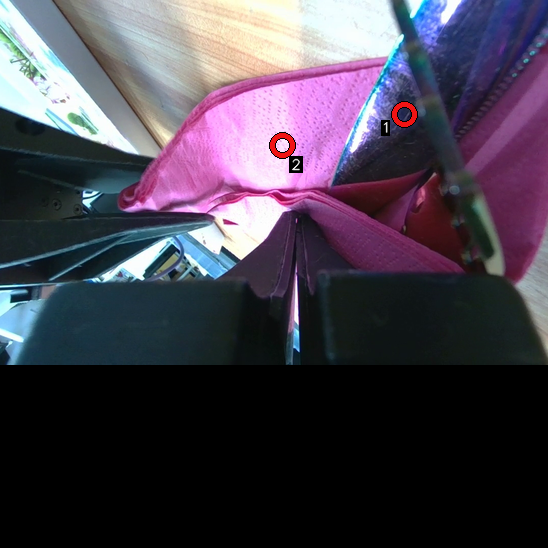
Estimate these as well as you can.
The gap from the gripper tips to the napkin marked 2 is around 5 cm.
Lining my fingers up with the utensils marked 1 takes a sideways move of 2 cm right.
